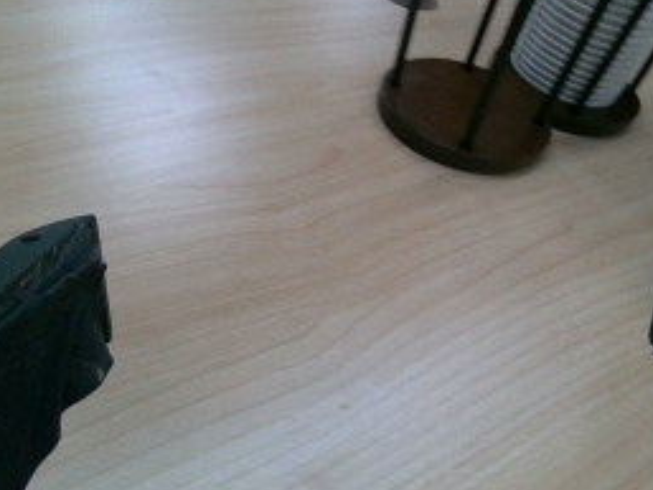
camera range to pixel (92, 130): 27.4 cm
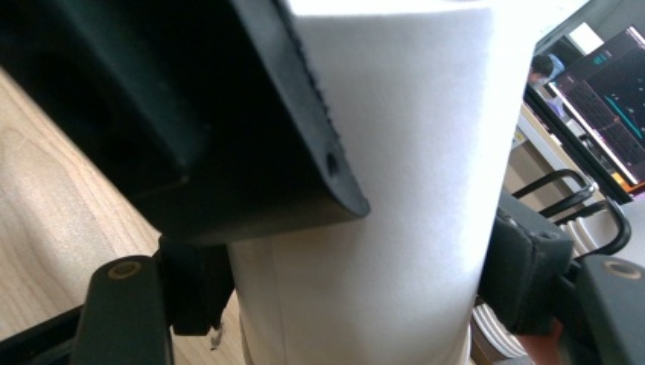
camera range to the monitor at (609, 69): 140.8 cm
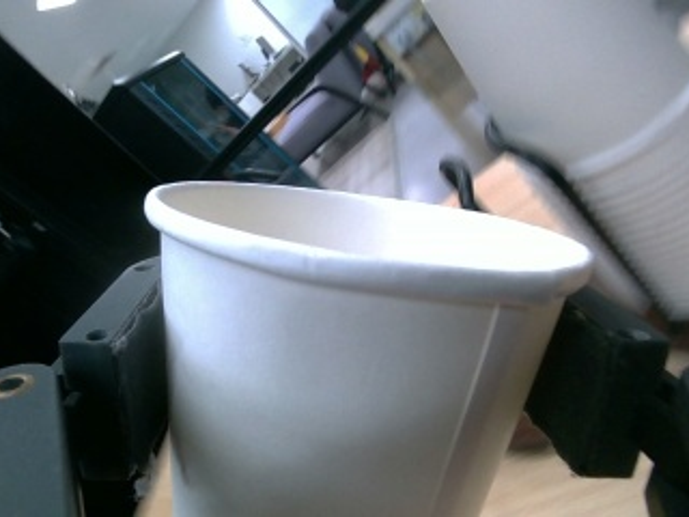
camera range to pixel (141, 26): 368.0 cm
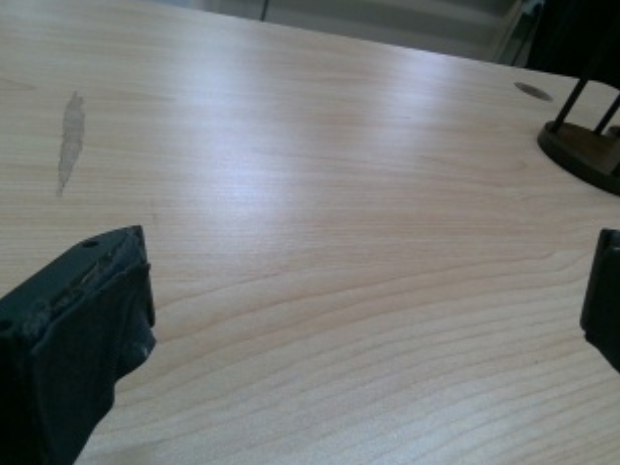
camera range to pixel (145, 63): 29.1 cm
